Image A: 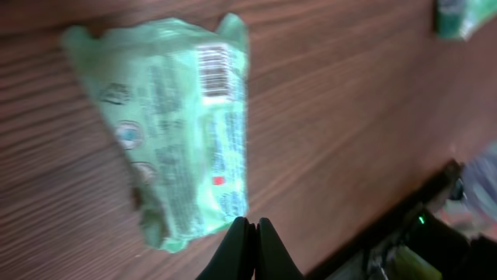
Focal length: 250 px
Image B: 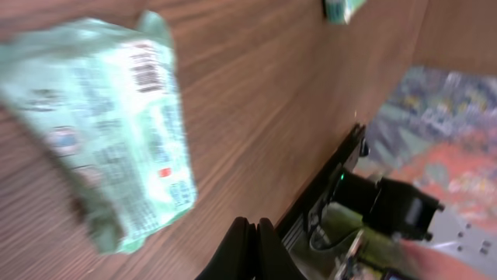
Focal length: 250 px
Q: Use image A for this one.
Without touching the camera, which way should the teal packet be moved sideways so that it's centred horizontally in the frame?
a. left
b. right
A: a. left
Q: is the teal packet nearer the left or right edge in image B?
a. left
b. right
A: a. left
